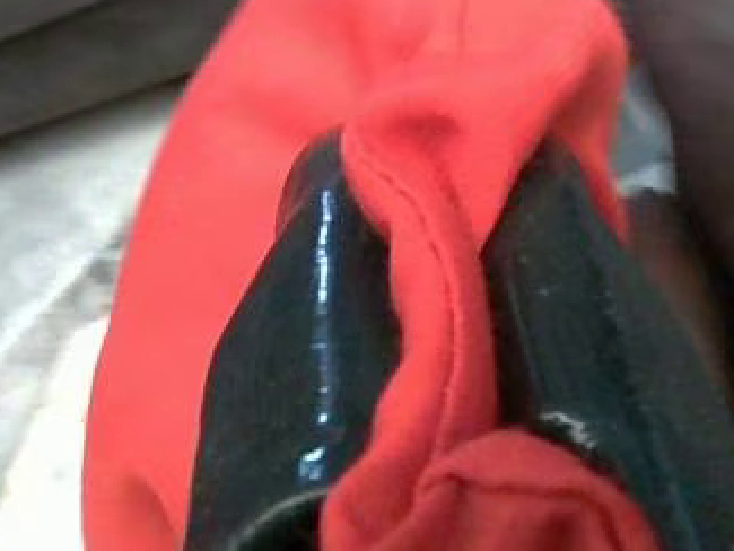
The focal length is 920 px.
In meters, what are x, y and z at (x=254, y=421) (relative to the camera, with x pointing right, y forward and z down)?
(-0.008, 0.061, 0.009)

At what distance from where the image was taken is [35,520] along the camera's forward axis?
0.771 meters

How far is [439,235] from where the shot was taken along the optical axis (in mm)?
61

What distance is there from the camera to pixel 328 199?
66 millimetres

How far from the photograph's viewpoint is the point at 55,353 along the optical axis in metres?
0.845

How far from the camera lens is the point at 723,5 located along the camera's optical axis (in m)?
0.208

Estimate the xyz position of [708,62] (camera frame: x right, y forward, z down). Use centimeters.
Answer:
(8.1, 21.6, -5.1)

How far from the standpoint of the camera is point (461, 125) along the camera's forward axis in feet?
0.223

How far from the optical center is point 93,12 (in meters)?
0.781

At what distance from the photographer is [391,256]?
0.203 feet

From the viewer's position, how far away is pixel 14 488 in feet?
2.594

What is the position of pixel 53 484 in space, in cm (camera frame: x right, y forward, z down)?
(-26.8, 78.2, 17.7)
